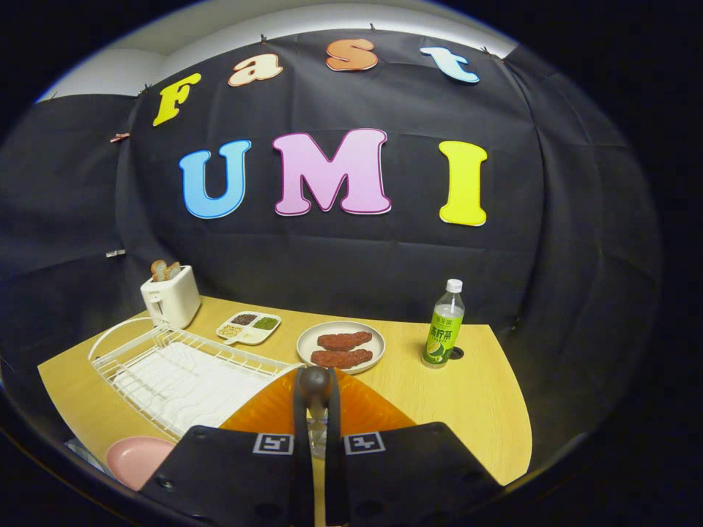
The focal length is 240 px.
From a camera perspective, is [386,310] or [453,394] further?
[386,310]

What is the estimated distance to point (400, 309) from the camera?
2.387 ft

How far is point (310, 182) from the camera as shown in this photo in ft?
2.15

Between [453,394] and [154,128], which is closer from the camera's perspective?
[453,394]

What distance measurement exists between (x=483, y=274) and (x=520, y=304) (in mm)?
239

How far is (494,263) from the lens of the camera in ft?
2.23

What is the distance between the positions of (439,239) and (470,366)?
41.0 cm

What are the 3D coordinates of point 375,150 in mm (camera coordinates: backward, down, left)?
(-620, -373, -79)

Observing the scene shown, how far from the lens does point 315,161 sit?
64.0 cm

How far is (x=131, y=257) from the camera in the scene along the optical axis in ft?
2.50

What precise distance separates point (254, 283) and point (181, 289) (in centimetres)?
24.9

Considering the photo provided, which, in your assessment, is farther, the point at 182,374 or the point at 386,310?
the point at 386,310

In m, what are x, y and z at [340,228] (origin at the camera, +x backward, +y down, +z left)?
(-0.683, -0.117, 0.029)

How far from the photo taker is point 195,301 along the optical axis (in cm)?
65.2

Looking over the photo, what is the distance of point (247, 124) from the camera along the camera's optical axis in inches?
24.62

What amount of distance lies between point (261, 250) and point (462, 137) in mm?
771

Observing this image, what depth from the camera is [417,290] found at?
27.98 inches
